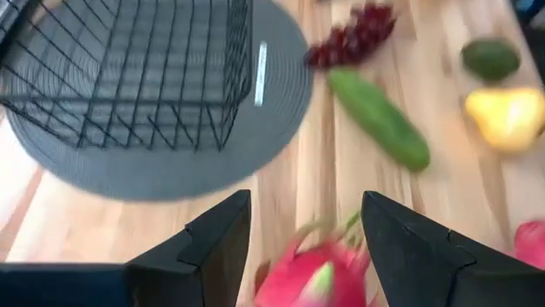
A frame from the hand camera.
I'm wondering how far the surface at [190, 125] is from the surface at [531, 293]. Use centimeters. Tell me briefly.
Around 34.5 centimetres, point to point.
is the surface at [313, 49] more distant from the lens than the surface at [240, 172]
yes
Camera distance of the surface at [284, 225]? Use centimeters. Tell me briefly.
31.5 centimetres.
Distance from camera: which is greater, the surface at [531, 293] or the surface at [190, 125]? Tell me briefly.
The surface at [190, 125] sits farther back.
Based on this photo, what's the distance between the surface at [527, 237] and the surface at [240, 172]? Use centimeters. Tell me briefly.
Looks like 29.2 centimetres.
